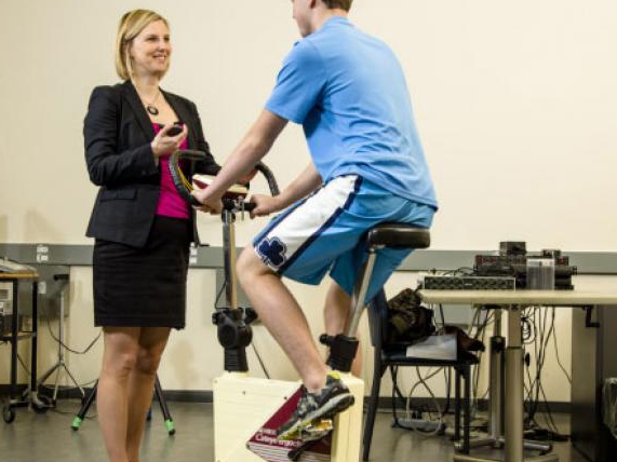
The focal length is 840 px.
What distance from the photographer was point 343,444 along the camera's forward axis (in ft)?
6.37

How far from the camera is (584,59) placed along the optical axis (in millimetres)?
4973

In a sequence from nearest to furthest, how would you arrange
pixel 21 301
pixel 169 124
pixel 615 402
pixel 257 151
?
pixel 257 151 → pixel 169 124 → pixel 615 402 → pixel 21 301

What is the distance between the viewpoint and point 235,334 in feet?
6.99

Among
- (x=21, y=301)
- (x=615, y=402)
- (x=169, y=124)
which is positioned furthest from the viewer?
(x=21, y=301)

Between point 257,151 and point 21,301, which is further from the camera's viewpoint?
point 21,301

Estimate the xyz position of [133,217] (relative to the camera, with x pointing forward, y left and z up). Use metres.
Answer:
(2.45, 0.51, 0.04)

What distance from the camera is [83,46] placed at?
4.97 m

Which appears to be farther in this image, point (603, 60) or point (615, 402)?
point (603, 60)

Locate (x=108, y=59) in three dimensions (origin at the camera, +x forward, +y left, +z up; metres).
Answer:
(4.97, 1.19, 1.02)

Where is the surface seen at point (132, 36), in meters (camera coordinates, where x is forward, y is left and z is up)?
(2.56, 0.54, 0.60)

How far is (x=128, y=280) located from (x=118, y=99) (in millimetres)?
558

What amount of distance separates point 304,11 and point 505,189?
3.07 m

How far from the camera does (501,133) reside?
4.95m

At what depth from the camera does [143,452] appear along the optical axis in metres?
3.48

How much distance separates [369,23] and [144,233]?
2915mm

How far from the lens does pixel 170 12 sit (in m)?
4.95

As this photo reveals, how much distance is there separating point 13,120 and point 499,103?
287 cm

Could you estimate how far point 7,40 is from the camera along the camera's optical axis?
4971mm

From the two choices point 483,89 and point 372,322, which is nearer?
point 372,322

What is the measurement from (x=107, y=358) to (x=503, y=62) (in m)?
3.32

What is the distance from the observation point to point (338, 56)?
1.96m

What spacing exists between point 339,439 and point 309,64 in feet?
2.85
